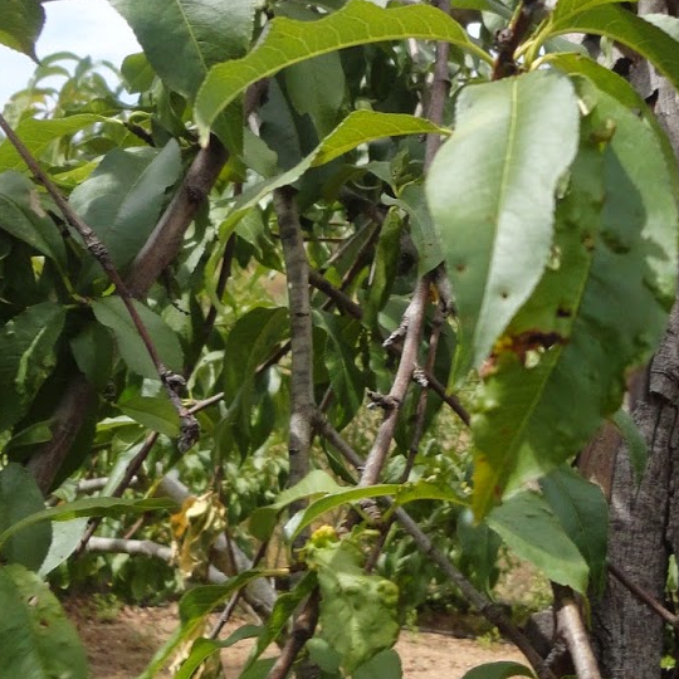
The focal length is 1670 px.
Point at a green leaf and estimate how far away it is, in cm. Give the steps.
Position in the image: (582, 299)
Endpoints: (482, 512), (646, 118)
Apparent size = √((646 - 482)² + (512 - 118)²) = 427 px
Actual size ≈ 11.1 cm
Distance = focal length × actual size / apparent size = 1670 × 11.1 / 427 = 43.4 cm
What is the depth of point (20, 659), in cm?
59.8
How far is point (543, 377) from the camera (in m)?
0.429
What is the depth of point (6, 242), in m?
0.740
